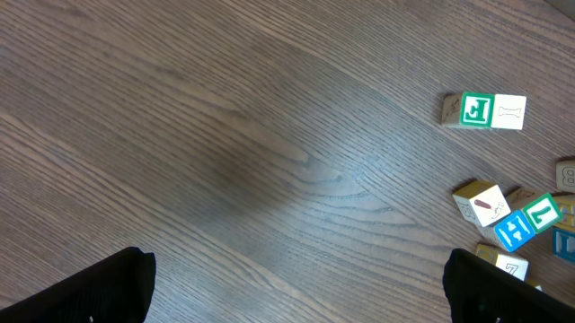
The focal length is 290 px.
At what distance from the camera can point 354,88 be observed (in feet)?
0.96

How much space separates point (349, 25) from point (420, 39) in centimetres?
7.3

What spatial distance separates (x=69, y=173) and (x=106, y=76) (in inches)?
4.10

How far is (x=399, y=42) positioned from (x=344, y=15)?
0.06m

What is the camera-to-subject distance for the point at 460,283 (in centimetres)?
8.1

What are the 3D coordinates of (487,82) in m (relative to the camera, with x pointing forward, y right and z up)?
(0.295, 0.202, 0.081)

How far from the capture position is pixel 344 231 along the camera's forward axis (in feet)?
0.99

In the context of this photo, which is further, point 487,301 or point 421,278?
point 421,278

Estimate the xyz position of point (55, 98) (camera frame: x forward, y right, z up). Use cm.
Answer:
(28.6, -23.2, 6.4)

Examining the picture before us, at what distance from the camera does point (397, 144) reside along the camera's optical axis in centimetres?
29.6

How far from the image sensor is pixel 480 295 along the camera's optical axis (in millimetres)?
72

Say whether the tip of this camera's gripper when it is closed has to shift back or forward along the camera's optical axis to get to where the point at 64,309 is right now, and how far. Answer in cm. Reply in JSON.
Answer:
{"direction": "back", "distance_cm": 2.9}

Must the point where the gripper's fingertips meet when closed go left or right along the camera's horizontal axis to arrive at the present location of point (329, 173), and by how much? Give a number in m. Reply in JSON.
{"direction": "right", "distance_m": 0.042}

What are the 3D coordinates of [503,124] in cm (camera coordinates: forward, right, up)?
(26.4, 19.6, 3.5)

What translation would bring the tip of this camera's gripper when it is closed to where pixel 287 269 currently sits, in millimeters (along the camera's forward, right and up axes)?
(206, -1, -77)

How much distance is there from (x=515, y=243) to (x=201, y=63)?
0.35 m

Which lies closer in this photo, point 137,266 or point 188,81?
point 137,266

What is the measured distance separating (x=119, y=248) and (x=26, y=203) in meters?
0.10

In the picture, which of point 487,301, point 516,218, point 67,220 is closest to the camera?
point 487,301

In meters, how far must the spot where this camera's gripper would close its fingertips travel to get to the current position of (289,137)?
0.21

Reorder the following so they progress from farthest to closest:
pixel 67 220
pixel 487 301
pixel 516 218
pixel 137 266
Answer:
pixel 67 220
pixel 516 218
pixel 137 266
pixel 487 301

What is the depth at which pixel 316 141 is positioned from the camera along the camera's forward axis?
0.29 meters

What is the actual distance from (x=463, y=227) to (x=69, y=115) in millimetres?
417

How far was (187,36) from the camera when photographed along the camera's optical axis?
28.6 centimetres

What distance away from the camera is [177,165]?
293mm

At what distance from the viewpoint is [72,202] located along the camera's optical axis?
292 millimetres

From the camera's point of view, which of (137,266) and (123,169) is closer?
(137,266)
